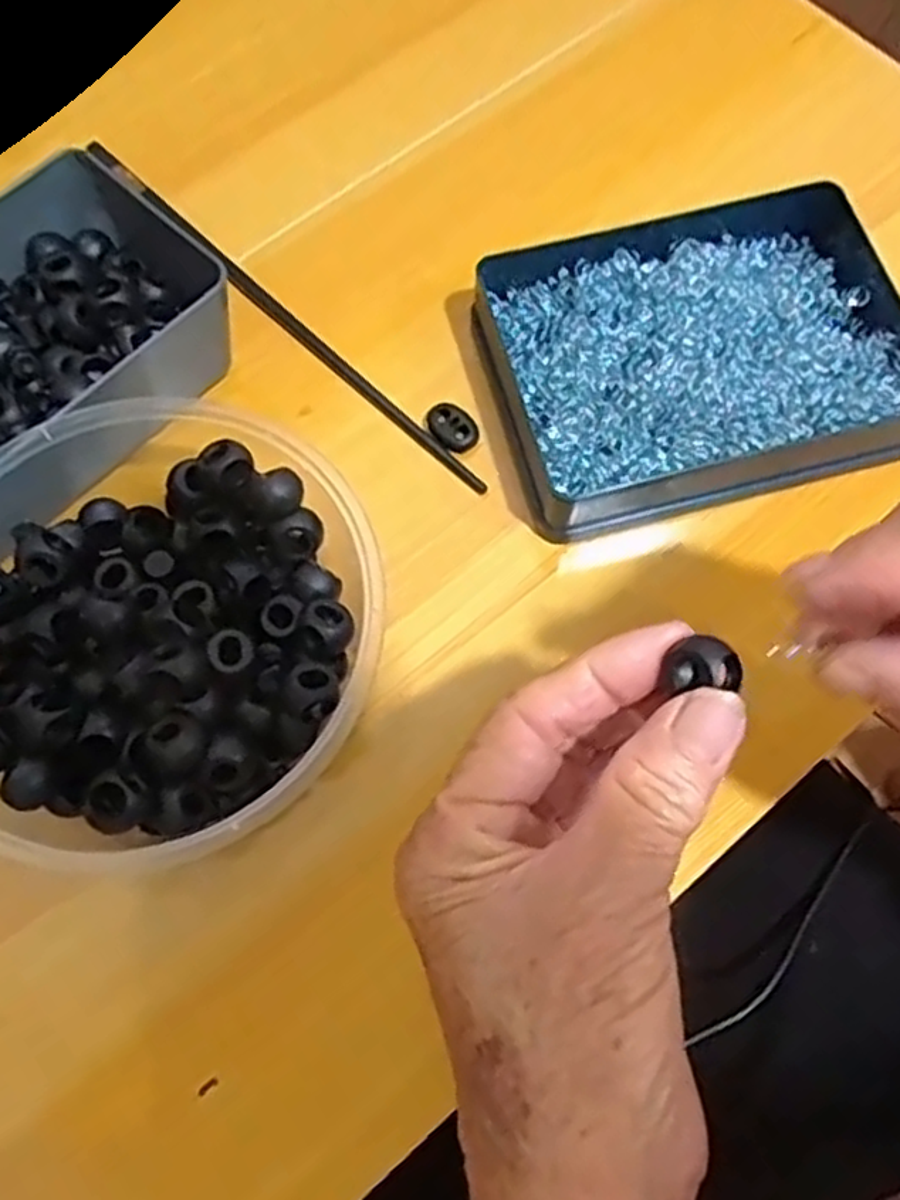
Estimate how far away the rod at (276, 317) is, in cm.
36.7
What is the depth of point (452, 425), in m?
0.344
